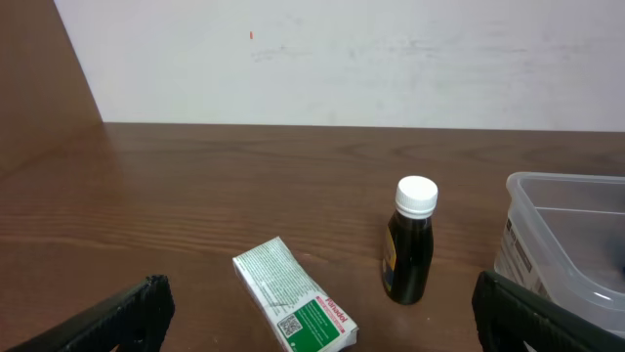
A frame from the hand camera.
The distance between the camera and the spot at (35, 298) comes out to 29.4 centimeters.
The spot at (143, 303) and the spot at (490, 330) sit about 9.1 centimeters from each other.
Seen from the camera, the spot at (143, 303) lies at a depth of 8.5 centimeters.
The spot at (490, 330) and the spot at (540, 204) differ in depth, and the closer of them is the spot at (490, 330).
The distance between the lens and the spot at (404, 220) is 23.8 centimeters.
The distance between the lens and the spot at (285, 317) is 23.5 centimeters.
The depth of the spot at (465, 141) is 53.9 centimeters.
